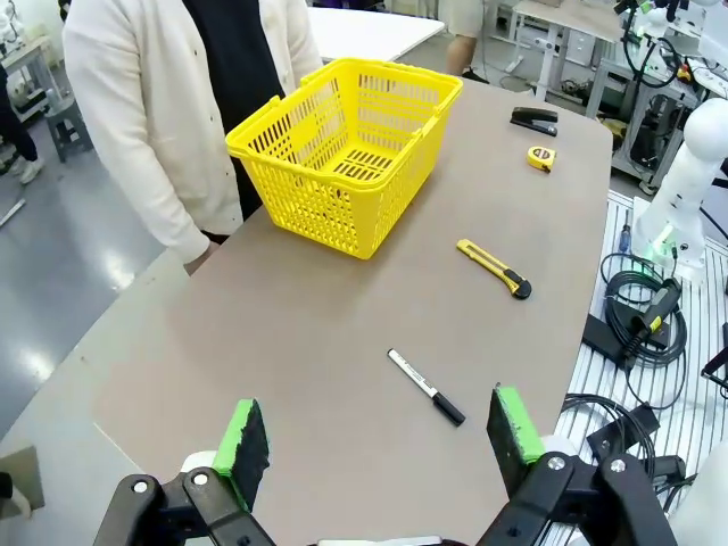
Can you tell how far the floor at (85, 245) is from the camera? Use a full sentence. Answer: In this image, the depth of the floor at (85, 245) is roughly 2.00 meters.
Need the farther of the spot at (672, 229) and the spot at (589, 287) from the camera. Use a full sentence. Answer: Of the spot at (672, 229) and the spot at (589, 287), the one with the larger depth is the spot at (672, 229).
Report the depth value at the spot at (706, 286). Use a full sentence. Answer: By my estimate, the spot at (706, 286) is 0.77 meters from the camera.
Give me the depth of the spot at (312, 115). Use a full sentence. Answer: The camera is separated from the spot at (312, 115) by 0.70 meters.
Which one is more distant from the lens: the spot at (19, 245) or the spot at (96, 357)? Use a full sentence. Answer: From the camera's viewpoint, the farther of the spot at (19, 245) and the spot at (96, 357) is the spot at (19, 245).
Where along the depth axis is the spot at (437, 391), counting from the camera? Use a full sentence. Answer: Looking through the camera, the spot at (437, 391) is about 0.51 meters away.
